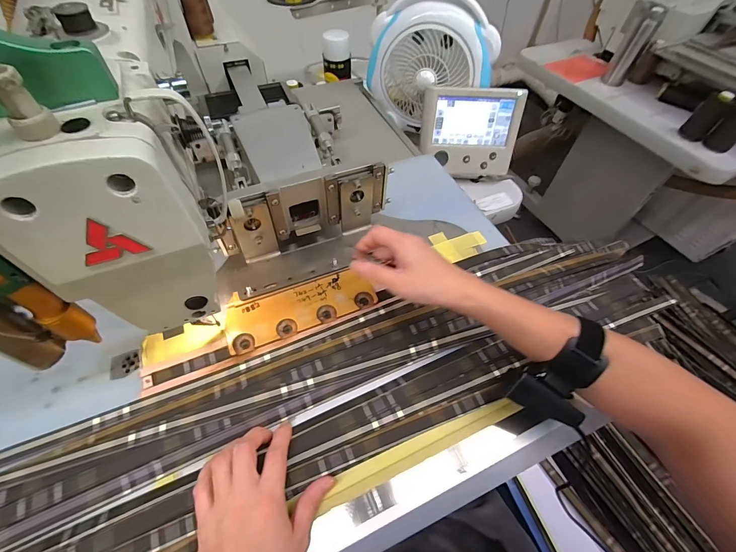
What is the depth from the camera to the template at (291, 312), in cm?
41.2
